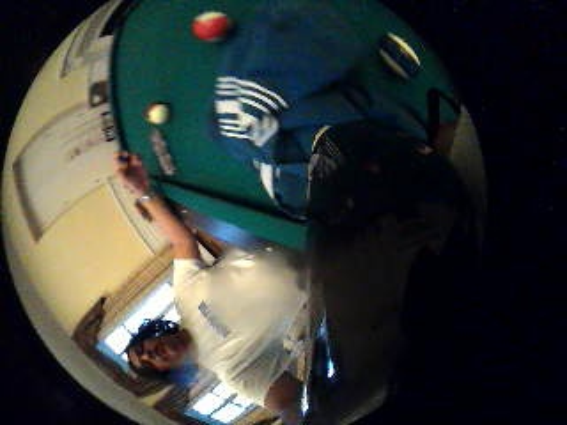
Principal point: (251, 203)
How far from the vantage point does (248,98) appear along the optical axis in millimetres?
106

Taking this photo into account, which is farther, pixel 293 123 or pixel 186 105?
pixel 186 105

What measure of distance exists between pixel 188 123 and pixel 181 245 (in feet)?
1.552

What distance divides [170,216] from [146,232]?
2.318 metres

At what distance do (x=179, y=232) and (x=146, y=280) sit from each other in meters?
2.094

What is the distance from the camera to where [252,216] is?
0.270 metres

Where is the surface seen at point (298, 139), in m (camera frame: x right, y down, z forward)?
(0.053, -0.072, 0.140)

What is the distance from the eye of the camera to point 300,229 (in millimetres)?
224

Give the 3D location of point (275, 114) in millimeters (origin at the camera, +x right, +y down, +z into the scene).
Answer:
(23, -84, 114)

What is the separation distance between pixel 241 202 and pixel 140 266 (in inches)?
105.76

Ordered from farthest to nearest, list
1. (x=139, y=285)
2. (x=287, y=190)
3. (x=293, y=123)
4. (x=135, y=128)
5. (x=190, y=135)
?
(x=139, y=285)
(x=135, y=128)
(x=190, y=135)
(x=287, y=190)
(x=293, y=123)

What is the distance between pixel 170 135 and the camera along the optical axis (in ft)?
1.040

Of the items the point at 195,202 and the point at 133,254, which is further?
the point at 133,254

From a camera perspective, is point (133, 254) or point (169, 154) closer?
point (169, 154)

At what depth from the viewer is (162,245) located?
7.334 ft

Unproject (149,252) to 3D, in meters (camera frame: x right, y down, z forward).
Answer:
(-1.842, 0.895, 2.032)

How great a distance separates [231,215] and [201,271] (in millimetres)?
360

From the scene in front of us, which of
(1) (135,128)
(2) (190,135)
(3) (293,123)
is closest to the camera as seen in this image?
(3) (293,123)

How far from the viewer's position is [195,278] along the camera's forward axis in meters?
0.475

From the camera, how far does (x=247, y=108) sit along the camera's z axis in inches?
4.29

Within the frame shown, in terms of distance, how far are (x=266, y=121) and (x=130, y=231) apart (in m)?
2.795

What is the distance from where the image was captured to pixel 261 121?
0.119 meters

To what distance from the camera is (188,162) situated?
0.333 meters
